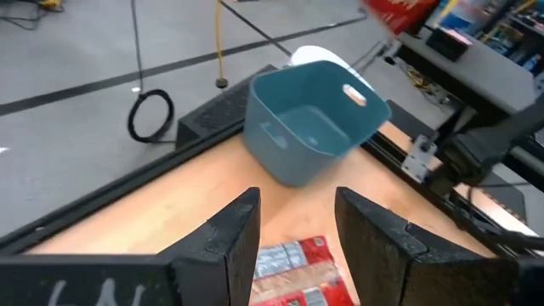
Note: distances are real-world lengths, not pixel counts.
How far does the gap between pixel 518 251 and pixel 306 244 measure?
47.4 cm

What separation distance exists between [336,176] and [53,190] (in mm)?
1146

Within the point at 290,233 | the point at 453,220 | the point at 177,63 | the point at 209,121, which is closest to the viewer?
the point at 290,233

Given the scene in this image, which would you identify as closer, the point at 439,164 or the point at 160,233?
the point at 160,233

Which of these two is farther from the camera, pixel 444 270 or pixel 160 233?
pixel 160 233

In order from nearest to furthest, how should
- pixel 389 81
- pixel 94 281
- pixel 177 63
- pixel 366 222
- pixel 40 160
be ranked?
1. pixel 94 281
2. pixel 366 222
3. pixel 40 160
4. pixel 177 63
5. pixel 389 81

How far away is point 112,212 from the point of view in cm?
34.9

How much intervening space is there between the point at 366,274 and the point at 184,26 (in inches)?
97.35

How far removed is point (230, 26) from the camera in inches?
95.38

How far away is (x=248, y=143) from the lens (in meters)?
0.48

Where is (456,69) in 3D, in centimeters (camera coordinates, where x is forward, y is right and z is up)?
(77.8, 52.1, 24.7)

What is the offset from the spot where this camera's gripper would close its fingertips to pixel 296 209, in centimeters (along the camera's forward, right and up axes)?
(34.5, 2.6, -7.0)

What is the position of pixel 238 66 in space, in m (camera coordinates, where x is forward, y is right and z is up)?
(2.061, -0.268, 0.666)

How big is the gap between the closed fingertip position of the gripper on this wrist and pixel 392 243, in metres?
0.05

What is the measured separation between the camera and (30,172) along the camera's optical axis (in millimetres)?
1102

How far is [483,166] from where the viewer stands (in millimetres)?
478

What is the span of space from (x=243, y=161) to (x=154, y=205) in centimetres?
16.4

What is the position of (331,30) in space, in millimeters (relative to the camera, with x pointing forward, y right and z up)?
(3182, 670, 1457)

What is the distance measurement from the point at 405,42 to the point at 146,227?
0.86m

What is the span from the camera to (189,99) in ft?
5.50

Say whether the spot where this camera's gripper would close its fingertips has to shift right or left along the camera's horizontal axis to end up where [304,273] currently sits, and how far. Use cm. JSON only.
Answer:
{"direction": "right", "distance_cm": 3.2}

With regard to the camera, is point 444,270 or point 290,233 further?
point 290,233

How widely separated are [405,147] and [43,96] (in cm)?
162.9

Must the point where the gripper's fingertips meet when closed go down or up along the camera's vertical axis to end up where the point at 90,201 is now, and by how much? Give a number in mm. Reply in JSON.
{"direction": "down", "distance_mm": 38}

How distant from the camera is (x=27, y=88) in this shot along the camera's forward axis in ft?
4.39

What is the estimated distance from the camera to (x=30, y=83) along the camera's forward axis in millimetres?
1363

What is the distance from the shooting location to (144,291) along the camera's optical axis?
0.04 m
